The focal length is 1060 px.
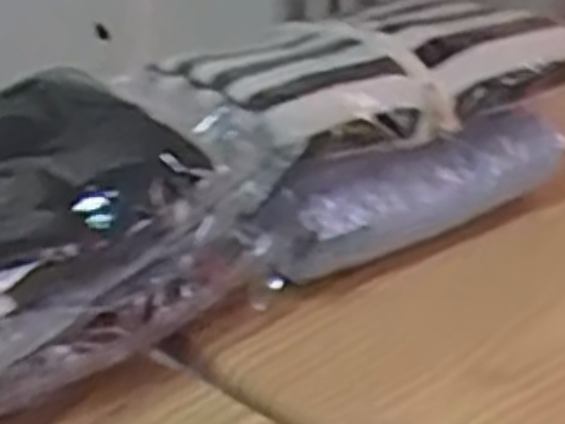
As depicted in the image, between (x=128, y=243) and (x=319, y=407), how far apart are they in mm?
129

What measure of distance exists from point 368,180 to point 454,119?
66mm

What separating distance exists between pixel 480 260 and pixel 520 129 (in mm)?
90

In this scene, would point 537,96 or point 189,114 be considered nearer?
point 189,114

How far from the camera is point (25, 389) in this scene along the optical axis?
1.674ft

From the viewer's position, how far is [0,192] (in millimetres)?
523

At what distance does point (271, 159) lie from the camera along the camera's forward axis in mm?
566

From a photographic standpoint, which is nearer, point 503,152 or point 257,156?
point 257,156

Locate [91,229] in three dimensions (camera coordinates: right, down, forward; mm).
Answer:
(-92, 8, 508)

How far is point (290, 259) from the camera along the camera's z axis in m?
0.606

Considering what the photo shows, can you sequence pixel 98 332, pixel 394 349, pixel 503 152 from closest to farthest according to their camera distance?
pixel 98 332, pixel 394 349, pixel 503 152

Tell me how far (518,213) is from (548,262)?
0.132 ft

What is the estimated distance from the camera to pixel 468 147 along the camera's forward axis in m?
0.679

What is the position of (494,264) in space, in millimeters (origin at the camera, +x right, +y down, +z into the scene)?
(140, 35, 701)

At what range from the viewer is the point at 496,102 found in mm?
673

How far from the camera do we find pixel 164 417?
1.761 feet

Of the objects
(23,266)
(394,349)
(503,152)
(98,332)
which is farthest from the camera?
(503,152)

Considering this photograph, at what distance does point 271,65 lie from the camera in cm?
65.2

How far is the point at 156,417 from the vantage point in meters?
0.536

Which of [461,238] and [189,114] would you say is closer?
[189,114]

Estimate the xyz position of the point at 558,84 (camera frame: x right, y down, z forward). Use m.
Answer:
(0.183, -0.084, 0.707)

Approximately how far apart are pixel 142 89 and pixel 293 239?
0.140m
